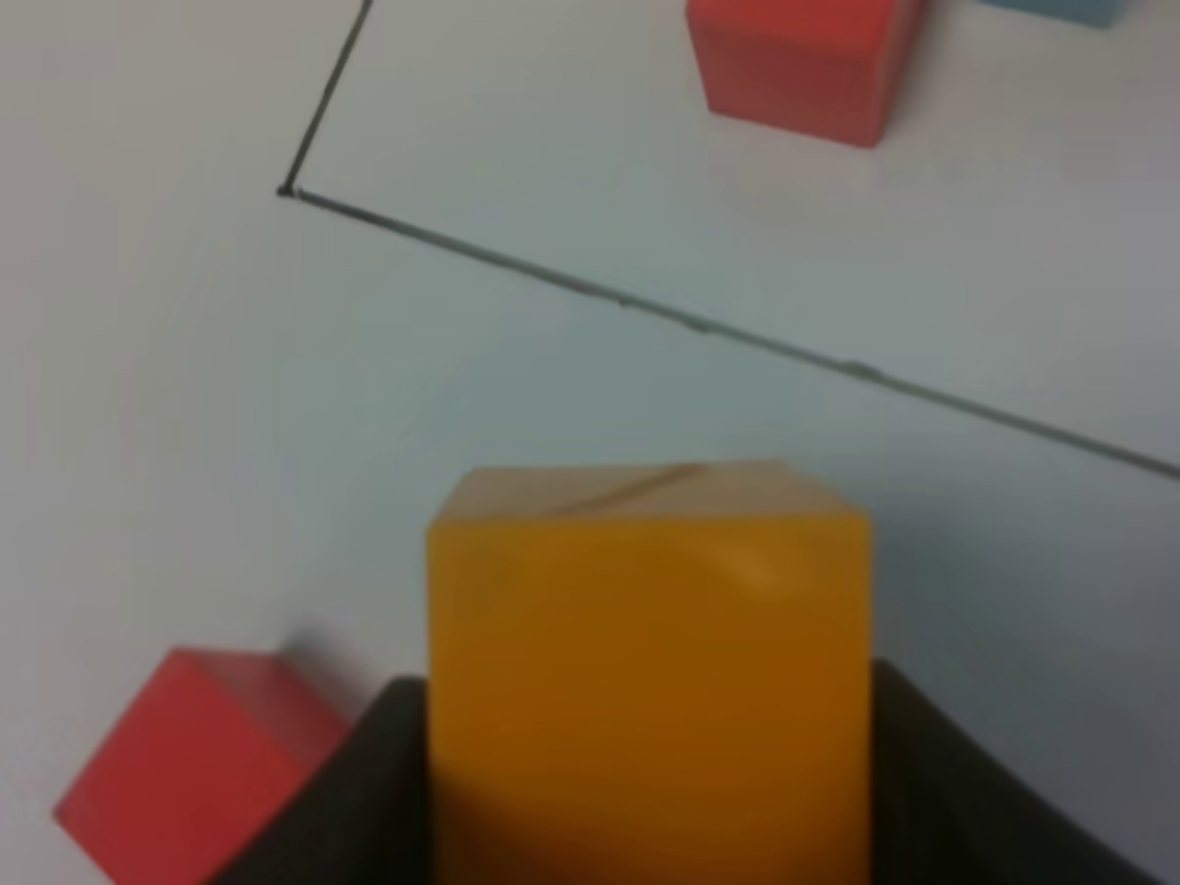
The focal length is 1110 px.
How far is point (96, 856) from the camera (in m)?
0.090
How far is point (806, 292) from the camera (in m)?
0.241
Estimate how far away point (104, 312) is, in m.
0.290
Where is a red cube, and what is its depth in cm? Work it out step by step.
Location: (804, 65)
Edges: (701, 73), (900, 73)
Span in the image = 900 − 701 = 199 px
Physical span ≈ 4.2 cm
Depth = focal length × physical span / span in the image = 1110 × 4.2 / 199 = 23.4 cm
